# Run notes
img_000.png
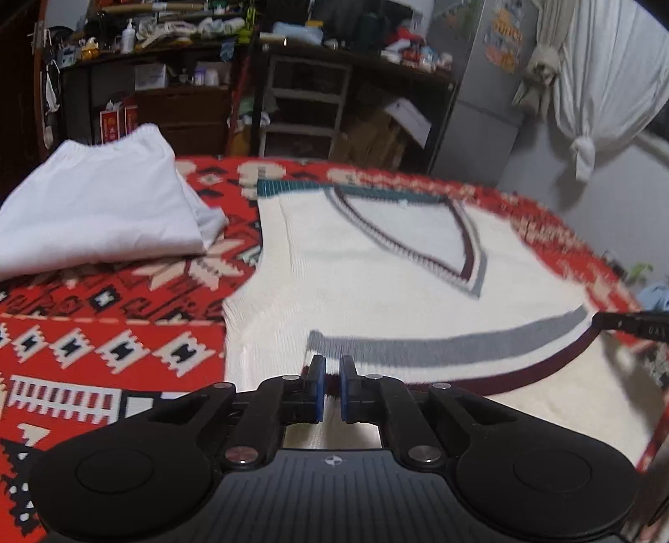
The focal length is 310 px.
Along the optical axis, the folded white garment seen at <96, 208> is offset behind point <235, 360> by 0.044 metres.
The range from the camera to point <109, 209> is 0.211 metres.
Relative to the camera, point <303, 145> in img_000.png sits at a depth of 1.685 metres.
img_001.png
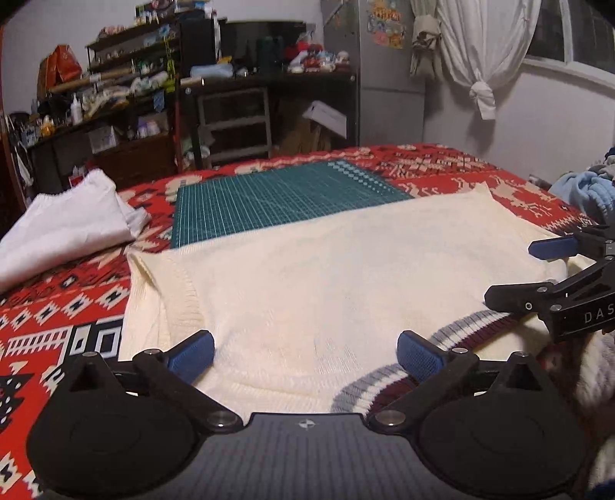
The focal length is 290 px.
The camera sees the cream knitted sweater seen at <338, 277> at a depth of 0.205 metres.
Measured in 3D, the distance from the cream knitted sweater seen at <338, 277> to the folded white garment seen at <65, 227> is 0.330 metres.
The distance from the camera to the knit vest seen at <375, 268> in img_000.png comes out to 0.259 metres.
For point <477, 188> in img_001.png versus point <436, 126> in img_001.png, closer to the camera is point <477, 188> in img_001.png.
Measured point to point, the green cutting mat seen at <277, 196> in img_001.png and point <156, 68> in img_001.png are 1.695 metres apart.
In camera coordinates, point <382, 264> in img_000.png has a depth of 0.267 metres.
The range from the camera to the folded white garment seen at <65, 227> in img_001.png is 0.253 metres.
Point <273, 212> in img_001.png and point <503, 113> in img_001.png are 1.547 metres apart.
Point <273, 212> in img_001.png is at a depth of 0.323 metres.
